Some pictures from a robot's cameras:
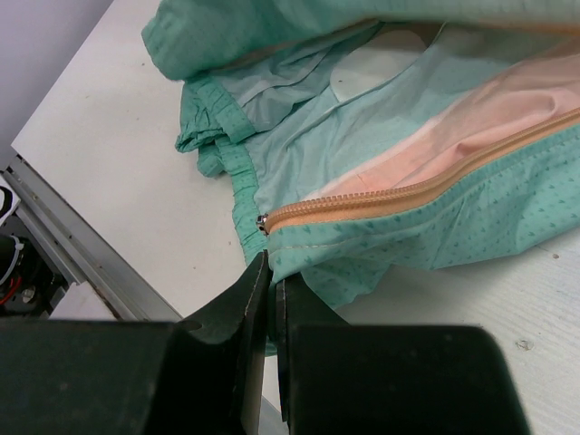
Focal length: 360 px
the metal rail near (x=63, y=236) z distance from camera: 17 inches
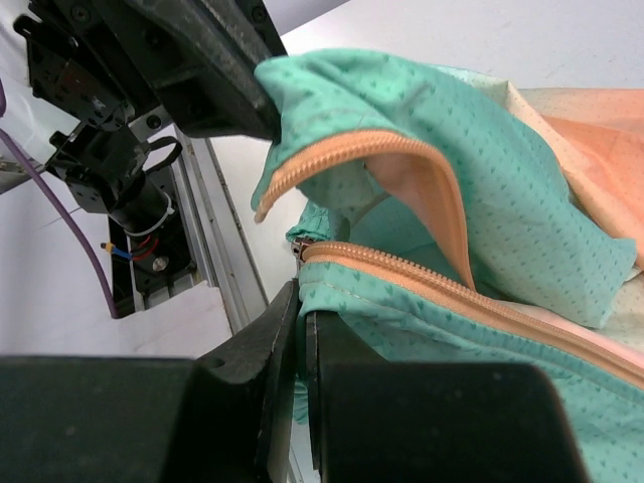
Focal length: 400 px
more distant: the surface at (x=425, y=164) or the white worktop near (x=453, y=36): The white worktop near (x=453, y=36)
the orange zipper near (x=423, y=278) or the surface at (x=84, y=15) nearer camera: The orange zipper near (x=423, y=278)
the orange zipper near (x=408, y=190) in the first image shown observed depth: 5 inches
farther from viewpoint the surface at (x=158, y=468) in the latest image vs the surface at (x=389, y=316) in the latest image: The surface at (x=389, y=316) in the latest image
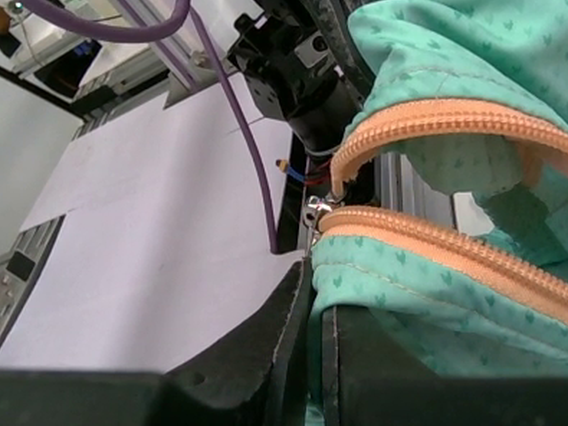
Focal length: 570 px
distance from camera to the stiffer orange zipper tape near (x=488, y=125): 5 inches
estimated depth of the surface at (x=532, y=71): 6 inches
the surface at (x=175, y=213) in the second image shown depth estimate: 18 inches
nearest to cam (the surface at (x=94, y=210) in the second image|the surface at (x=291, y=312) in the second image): The surface at (x=291, y=312) in the second image
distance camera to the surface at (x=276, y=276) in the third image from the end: 4 inches
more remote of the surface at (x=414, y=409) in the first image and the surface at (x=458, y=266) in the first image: The surface at (x=458, y=266) in the first image
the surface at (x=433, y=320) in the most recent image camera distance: 4 inches
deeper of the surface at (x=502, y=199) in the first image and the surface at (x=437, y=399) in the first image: The surface at (x=502, y=199) in the first image
